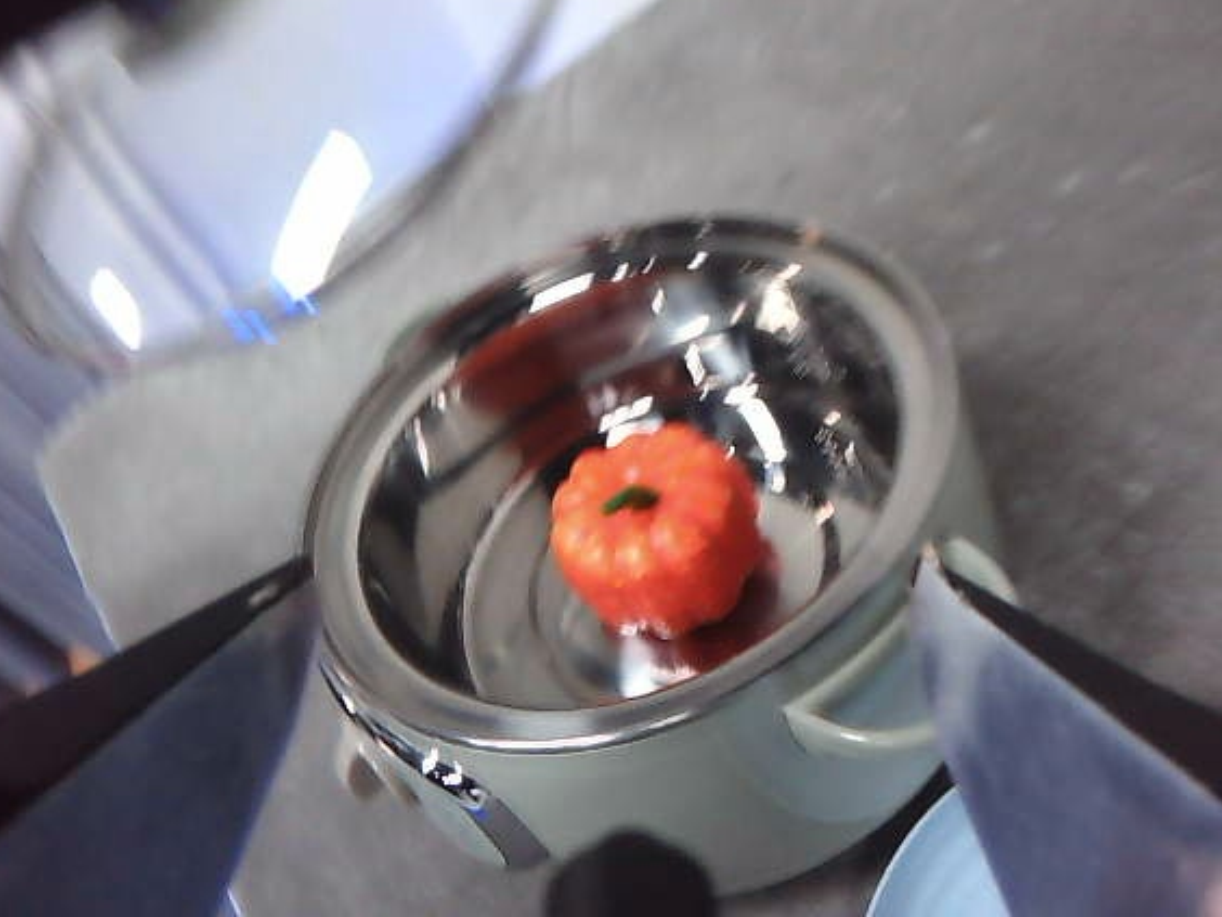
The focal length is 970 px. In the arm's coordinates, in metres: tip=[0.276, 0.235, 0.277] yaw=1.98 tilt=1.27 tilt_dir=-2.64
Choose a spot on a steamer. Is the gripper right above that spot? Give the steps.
Steamer: at (653, 798)
Where the gripper would land: below the picture
Error right in the picture ≈ -0.033 m
Error up in the picture ≈ 0.054 m
Picture right, in the arm's axes = (cos(yaw), sin(yaw)) = (cos(1.98), sin(1.98)) = (-0.398, 0.917)
Picture up, in the arm's axes = (-sin(yaw), cos(yaw)) = (-0.917, -0.398)
Move = error right · picture right + error up · picture up = -0.033 · (-0.398, 0.917) + 0.054 · (-0.917, -0.398) = (-0.036, -0.052) m
New position = tip + move = (0.276, 0.235) + (-0.036, -0.052) = (0.240, 0.183) m
Length of the move = √((-0.036)² + (-0.052)²) = 0.063 m
Lined up (within 0.02 m)? 0.063 ≥ 0.02, so no
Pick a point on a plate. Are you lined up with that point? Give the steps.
Plate: at (934, 881)
Where the gripper would land: below the picture
Error right in the picture ≈ 0.039 m
Error up in the picture ≈ 0.060 m
Picture right, in the arm's axes = (cos(yaw), sin(yaw)) = (cos(1.98), sin(1.98)) = (-0.398, 0.917)
Picture up, in the arm's axes = (-sin(yaw), cos(yaw)) = (-0.917, -0.398)
Move = error right · picture right + error up · picture up = 0.039 · (-0.398, 0.917) + 0.060 · (-0.917, -0.398) = (-0.071, 0.012) m
New position = tip + move = (0.276, 0.235) + (-0.071, 0.012) = (0.205, 0.247) m
Length of the move = √((-0.071)² + 0.012²) = 0.072 m
Lined up (within 0.02 m)? 0.072 ≥ 0.02, so no
